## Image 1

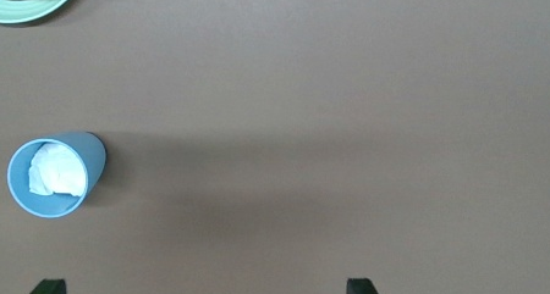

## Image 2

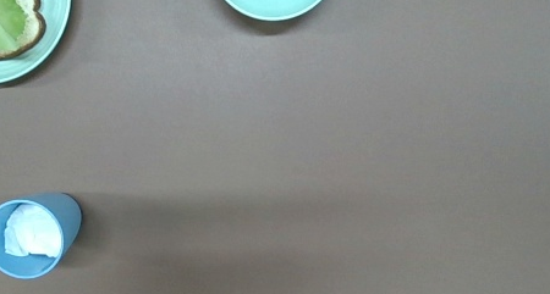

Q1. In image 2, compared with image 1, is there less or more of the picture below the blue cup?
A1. Less

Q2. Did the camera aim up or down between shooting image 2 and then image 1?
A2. Down

